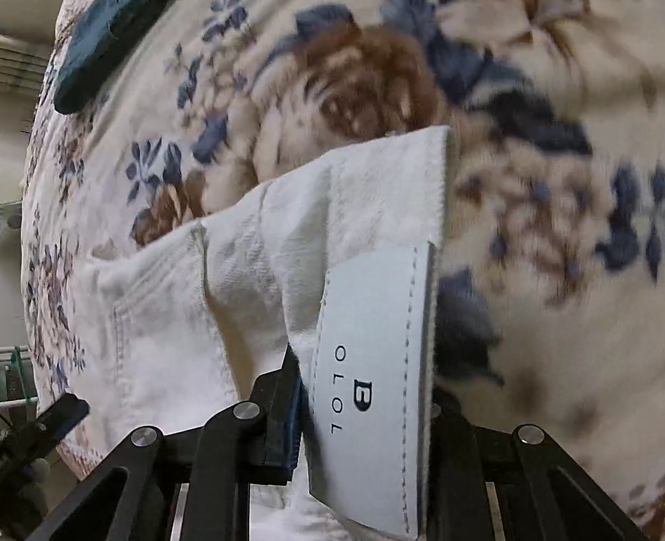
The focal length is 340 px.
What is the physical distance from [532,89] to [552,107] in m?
0.01

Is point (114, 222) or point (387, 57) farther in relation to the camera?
point (114, 222)

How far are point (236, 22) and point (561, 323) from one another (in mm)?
337

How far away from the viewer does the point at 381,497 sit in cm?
6.8

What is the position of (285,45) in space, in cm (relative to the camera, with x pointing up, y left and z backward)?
(16.9, 3.6, -21.3)

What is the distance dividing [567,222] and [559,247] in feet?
0.04

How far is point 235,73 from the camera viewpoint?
0.24 meters

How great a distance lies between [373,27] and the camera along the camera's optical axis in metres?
0.18

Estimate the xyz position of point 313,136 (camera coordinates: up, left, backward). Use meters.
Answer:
(0.082, 0.012, -0.197)

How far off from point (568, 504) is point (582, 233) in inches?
4.98

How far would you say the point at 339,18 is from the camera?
19.1 centimetres

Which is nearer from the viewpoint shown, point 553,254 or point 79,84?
point 553,254

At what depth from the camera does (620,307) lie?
0.12 m

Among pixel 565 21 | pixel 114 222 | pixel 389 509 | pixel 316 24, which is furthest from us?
pixel 114 222

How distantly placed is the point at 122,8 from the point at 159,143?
266 millimetres

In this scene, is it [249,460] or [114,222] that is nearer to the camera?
[249,460]

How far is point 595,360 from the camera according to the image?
0.12 meters

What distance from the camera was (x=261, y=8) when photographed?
227mm

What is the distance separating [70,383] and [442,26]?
0.63 meters

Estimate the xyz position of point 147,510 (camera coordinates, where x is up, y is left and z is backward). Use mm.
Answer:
(-49, 38, -49)

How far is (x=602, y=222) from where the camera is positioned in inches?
4.86

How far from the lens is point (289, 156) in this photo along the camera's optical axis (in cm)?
20.6

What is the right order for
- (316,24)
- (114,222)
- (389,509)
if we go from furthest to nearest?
(114,222) → (316,24) → (389,509)
